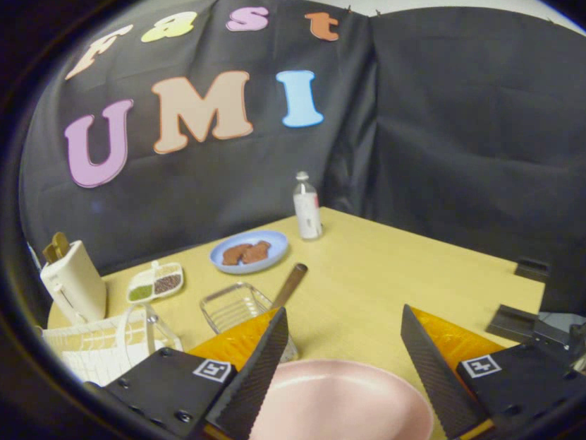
Give me the depth of pixel (x=252, y=340). Say it as you would aloud.
Answer:
Ten centimetres
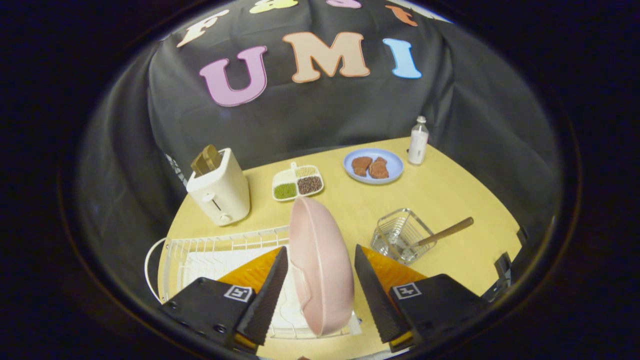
Give me the depth of pixel (x=199, y=185). Say it as you would aloud.
Answer:
Twenty-nine centimetres
